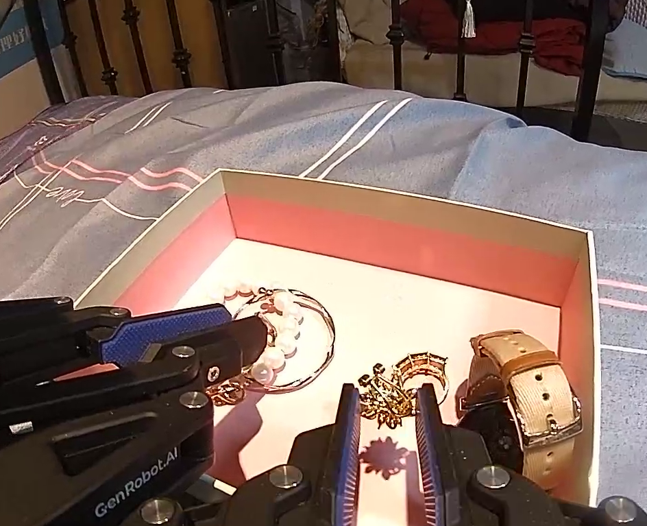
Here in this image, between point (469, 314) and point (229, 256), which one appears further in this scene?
point (229, 256)

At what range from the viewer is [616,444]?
0.125 metres

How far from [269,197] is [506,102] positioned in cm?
106.3

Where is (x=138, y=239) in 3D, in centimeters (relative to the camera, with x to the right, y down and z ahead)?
(-8.9, -1.2, 18.8)

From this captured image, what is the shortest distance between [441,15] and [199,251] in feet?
3.902

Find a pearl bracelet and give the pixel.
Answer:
[283, 335]

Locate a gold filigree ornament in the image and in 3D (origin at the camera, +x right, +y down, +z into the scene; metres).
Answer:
(386, 396), at (0.025, 0.055, 0.165)

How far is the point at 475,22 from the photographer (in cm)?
106.2

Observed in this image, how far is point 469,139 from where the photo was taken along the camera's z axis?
312 mm

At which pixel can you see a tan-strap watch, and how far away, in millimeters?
[531,387], 99 millimeters

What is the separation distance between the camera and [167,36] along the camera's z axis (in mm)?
763

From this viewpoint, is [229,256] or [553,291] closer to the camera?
[553,291]

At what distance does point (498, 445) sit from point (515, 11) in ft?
4.479

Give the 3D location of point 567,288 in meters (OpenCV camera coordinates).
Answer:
(0.117, 0.011, 0.179)

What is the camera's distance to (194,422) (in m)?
0.089

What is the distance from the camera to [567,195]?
0.820 feet

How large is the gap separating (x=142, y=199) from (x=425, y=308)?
0.756 ft

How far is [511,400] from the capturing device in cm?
10.0

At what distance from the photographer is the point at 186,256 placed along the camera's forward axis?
223mm

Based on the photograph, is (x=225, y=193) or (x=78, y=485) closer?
(x=78, y=485)

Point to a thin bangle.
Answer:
(321,318)
